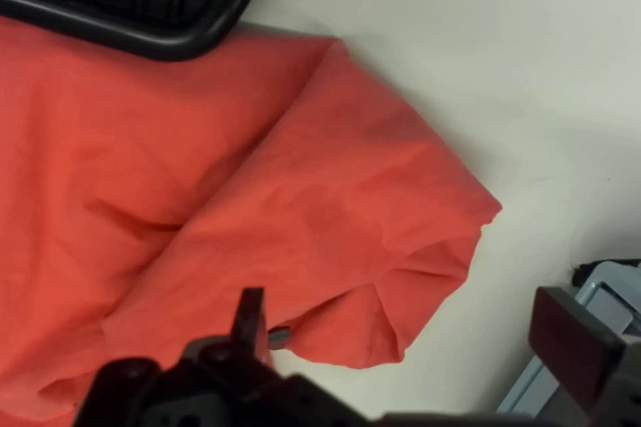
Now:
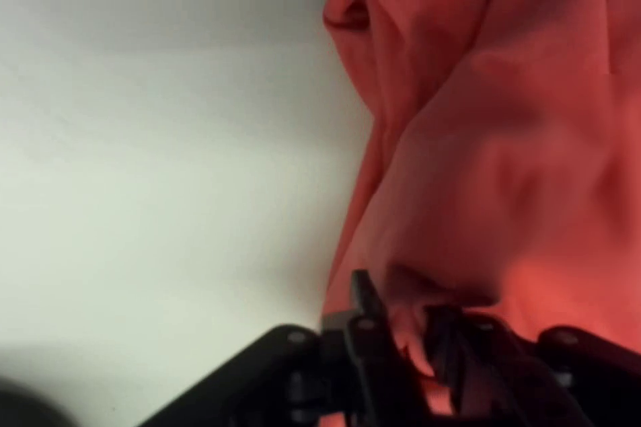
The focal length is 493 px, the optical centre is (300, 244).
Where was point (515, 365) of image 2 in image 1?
on the gripper
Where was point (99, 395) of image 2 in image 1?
out of view
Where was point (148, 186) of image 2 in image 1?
out of view
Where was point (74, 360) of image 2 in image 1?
out of view
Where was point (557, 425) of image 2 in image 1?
on the gripper
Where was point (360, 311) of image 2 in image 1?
on the gripper
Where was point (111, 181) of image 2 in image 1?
out of view
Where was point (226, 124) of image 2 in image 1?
out of view
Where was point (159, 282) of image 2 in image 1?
out of view
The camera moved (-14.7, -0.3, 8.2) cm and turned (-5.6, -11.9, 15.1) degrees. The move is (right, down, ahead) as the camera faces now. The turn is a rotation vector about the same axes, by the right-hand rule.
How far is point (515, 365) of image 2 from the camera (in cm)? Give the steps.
Match in image 1: it moves with the camera, so can't triangulate
Estimated depth: about 10.2 cm
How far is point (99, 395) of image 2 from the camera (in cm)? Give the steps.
Match in image 1: out of view, so can't triangulate
Estimated depth: about 30.0 cm
